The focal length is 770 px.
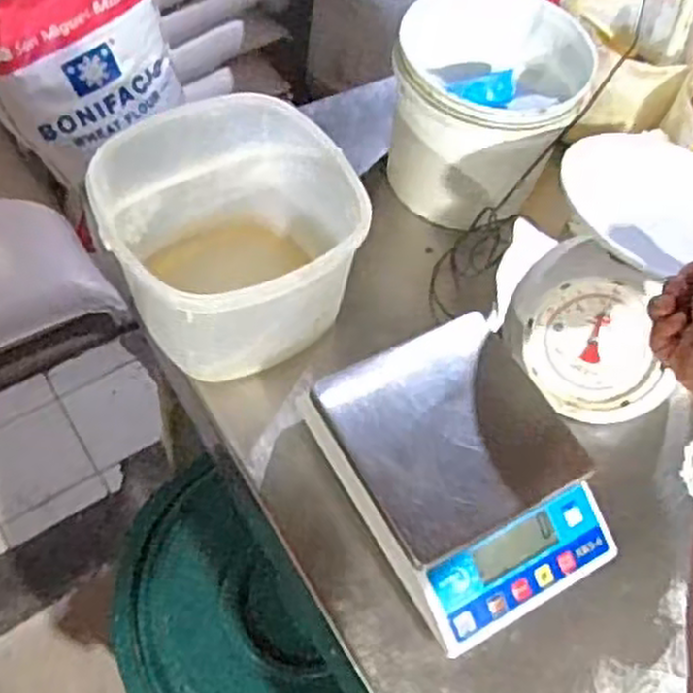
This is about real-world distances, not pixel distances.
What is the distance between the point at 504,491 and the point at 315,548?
17.0 centimetres

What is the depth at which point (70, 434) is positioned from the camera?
1.472 metres

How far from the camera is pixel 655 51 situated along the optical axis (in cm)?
92.3

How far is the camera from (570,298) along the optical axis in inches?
28.33

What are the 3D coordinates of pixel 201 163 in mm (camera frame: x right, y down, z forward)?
(-140, -177, 741)

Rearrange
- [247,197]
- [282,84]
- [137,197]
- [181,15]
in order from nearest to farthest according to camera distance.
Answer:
[137,197] → [247,197] → [181,15] → [282,84]

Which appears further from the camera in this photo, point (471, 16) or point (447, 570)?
point (471, 16)

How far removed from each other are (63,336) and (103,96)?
47.3 centimetres

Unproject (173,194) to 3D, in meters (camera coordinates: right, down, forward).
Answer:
(-0.170, -0.149, 0.753)

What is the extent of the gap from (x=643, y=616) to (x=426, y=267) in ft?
1.334

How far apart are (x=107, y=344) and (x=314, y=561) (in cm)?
102.5

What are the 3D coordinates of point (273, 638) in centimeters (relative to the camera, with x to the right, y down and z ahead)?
(-8.6, 34.0, 89.9)

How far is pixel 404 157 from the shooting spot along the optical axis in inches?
32.88

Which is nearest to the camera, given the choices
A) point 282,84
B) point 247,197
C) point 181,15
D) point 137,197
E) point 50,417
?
point 137,197

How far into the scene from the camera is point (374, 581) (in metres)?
0.656

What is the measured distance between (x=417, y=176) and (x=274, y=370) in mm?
266

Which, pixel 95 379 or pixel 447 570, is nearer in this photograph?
pixel 447 570

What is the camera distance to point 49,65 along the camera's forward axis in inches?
54.62

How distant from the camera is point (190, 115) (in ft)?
2.286

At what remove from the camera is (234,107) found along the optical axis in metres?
0.712

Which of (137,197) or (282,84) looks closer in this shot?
(137,197)

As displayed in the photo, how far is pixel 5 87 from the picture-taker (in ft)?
4.571

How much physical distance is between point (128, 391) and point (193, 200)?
2.898 feet
